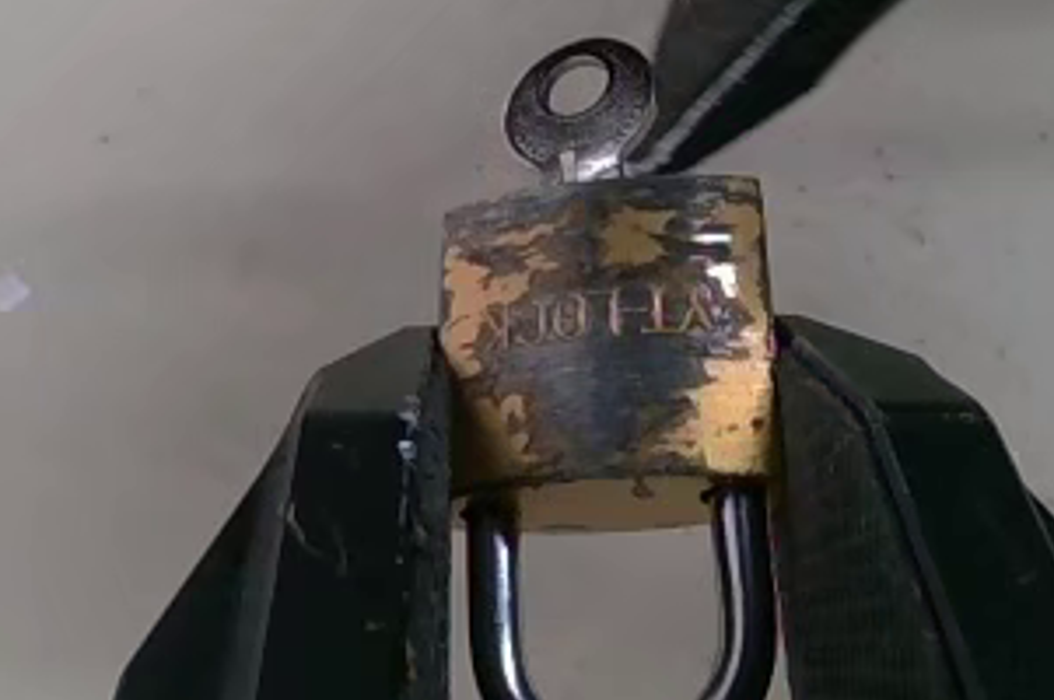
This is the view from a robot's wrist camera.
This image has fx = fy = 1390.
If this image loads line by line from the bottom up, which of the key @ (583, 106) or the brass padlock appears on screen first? The brass padlock
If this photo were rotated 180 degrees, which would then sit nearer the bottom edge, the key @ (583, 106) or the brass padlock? The key
